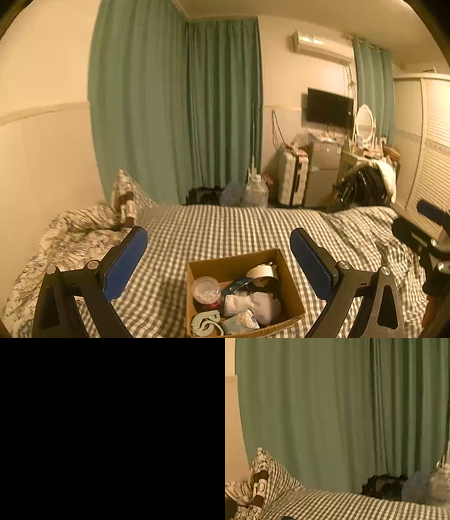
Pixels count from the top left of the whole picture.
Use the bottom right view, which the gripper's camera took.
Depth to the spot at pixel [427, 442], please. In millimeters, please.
The depth is 2109 mm.

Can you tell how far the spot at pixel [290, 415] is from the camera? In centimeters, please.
Depth: 124.3 cm.

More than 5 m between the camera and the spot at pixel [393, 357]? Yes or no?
no

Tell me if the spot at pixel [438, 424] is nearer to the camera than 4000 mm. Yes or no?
yes

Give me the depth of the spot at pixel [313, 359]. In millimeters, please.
About 1389 mm from the camera.

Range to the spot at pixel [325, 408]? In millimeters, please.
Roughly 1531 mm.

